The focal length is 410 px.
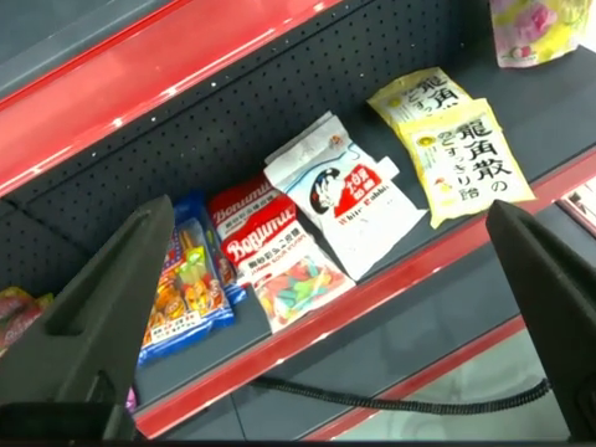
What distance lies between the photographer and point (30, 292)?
714mm

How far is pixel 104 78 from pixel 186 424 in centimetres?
88.9

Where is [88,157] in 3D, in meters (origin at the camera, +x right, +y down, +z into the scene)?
(-0.296, -0.093, 0.583)

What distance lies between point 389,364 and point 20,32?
2.698 ft

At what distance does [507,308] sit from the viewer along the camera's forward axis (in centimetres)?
84.9

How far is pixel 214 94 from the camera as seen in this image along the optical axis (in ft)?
1.96

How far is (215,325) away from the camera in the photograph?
560mm

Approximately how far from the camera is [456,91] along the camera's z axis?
2.121 feet

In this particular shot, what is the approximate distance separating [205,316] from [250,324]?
6.2 centimetres

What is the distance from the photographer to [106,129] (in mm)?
227

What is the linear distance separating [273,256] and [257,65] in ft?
0.91

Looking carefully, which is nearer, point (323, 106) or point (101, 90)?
point (101, 90)

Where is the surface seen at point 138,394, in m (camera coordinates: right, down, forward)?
(-0.218, 0.234, 0.556)

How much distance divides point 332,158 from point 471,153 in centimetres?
19.6

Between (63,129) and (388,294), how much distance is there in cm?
44.9

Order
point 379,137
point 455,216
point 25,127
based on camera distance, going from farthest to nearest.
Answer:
point 379,137, point 455,216, point 25,127

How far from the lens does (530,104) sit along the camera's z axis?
2.029ft

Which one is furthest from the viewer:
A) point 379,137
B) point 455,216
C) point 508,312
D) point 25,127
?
point 508,312

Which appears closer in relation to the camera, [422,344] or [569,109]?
[569,109]

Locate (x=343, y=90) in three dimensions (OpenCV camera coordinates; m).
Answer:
(0.075, -0.219, 0.680)

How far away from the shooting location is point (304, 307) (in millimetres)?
544

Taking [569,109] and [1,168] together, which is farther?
[569,109]

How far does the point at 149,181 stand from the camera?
0.66m
